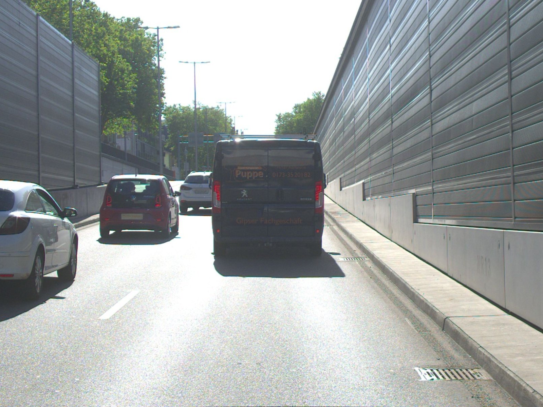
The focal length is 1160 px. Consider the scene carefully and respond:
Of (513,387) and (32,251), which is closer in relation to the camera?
(513,387)

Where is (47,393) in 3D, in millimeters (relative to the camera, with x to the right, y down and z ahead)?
(-1553, 1307, 8061)

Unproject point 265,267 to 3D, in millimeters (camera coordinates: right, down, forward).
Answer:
(-91, 1026, 18888)

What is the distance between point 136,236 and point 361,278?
34.4 ft

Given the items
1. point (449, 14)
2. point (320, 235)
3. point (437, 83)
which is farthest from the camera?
point (320, 235)

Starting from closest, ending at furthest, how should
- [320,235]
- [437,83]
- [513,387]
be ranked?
[513,387], [437,83], [320,235]

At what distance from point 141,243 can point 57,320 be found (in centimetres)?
1238

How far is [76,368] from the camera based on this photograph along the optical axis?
9.16 meters

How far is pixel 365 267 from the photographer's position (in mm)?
19364

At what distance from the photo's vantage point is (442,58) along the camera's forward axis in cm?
1713

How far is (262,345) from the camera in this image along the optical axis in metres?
10.5

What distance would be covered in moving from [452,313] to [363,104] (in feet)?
81.3

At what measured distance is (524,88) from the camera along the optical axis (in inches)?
440

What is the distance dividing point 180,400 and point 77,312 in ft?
16.3

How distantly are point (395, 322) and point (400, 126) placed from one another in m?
12.0

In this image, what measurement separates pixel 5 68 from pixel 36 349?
15777mm

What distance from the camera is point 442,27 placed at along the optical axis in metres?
17.0

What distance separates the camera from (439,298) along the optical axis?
519 inches

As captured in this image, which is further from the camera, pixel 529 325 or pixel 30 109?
pixel 30 109

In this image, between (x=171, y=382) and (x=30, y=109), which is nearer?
(x=171, y=382)

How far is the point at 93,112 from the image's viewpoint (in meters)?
35.9

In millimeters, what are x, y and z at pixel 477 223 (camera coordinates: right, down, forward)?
(2528, 244, 14255)

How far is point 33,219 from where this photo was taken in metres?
13.4
